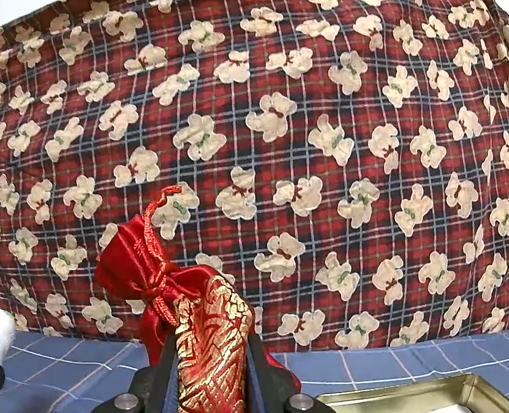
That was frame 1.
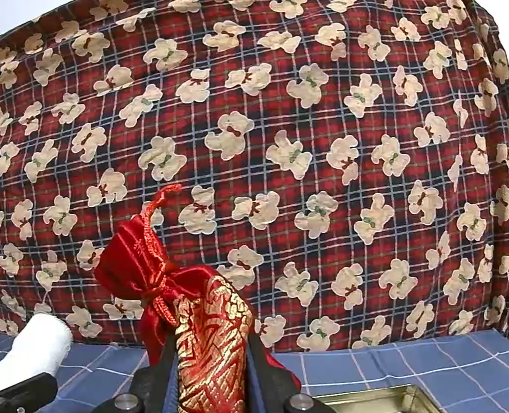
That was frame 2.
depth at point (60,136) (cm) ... 47.1
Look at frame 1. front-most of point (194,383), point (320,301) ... point (194,383)
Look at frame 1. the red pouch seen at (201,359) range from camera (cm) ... 9.3
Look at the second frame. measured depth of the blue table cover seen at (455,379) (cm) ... 33.8
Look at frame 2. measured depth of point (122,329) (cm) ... 47.7
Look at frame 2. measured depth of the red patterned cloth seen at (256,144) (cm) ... 47.0
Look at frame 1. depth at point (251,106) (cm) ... 44.3
